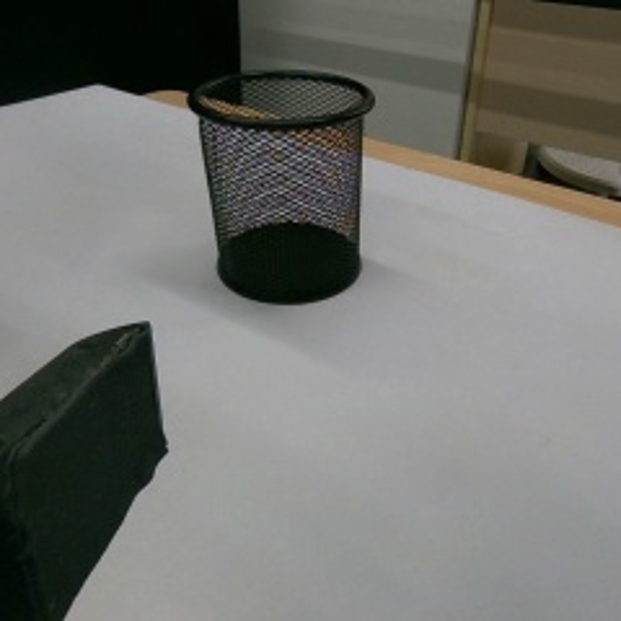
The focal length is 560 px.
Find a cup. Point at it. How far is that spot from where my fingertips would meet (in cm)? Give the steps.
Where the fingertips would meet: at (403, 342), depth ≈ 11.2 cm
Cup: at (283, 185), depth ≈ 26.2 cm
Ahead = object depth - fingertip depth = 26.2 - 11.2 = 15.0 cm
Right of the fingertips ≈ -4.4 cm
Down from the fingertips ≈ -6.4 cm
Straight-line distance = √(ahead² + right² + down²) = √(15.0² + (-4.4)² + (-6.4)²) = 16.9 cm
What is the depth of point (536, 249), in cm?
36.0
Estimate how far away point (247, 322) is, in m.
0.29
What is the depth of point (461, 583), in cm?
17.8
